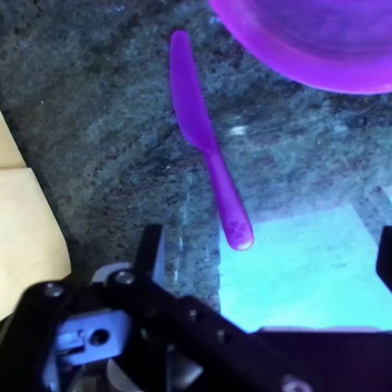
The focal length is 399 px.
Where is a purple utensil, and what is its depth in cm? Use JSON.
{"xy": [213, 147], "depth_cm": 28.7}
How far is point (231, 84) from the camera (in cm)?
26.9
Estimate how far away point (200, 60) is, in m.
0.263
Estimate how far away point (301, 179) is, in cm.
30.2
